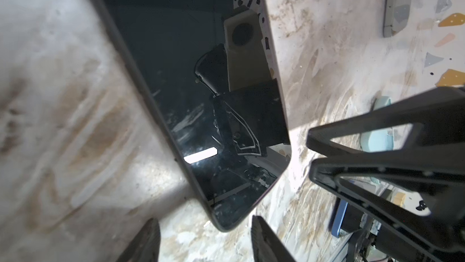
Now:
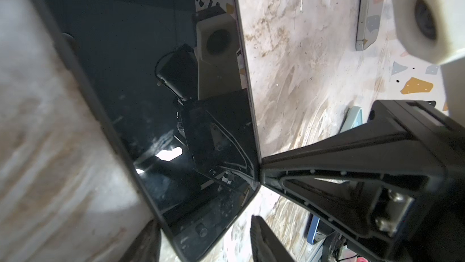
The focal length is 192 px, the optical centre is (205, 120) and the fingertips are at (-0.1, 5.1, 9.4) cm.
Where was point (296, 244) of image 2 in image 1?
[320, 236]
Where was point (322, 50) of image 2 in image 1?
[346, 35]
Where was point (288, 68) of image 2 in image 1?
[312, 50]
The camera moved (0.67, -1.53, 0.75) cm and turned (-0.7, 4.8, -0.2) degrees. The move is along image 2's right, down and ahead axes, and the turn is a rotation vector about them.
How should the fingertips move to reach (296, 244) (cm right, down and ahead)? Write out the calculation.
Same point in image 1: (320, 236)
Lens distortion: small
Corrected for the turn = (320, 236) rotated by (0.7, -4.8, 0.2) degrees = (298, 228)
Disparity in y = 228 - 244 = -16 px
Pixels from centre = 228 - 120 = 108 px
Depth = (focal length * move down - pixels from centre * move ahead) / disparity = (192 * (-1.53) - 108 * 0.75) / (-16) = (-293.76 - 81) / (-16) = -374.76 / (-16) = 23.4 cm
Right of the camera: about 11.2 cm
Down from the camera: about 14.1 cm
Offset = (right, down, depth) - fingertips = (11.2, 14.1, 23.4) - (-0.1, 5.1, 9.4) = (11.3, 9.0, 14.0) cm
Between the fingers? no
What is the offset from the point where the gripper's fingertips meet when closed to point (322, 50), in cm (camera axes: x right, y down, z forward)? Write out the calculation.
Same point in image 1: (346, 35)
Lens distortion: small
Corrected for the turn = (346, 35) rotated by (0.7, -4.8, 0.2) degrees = (324, 37)
Disparity in y = 37 - 50 = -13 px
Pixels from centre = 37 - 120 = -83 px
Depth = (focal length * move down - pixels from centre * move ahead) / disparity = (192 * (-1.53) - (-83) * 0.75) / (-13) = (-293.76 - (-62.25)) / (-13) = -231.51 / (-13) = 17.8 cm
Right of the camera: about 10.9 cm
Down from the camera: about -6.0 cm
Offset = (right, down, depth) - fingertips = (10.9, -6.0, 17.8) - (-0.1, 5.1, 9.4) = (11.0, -11.1, 8.4) cm
Between the fingers? no
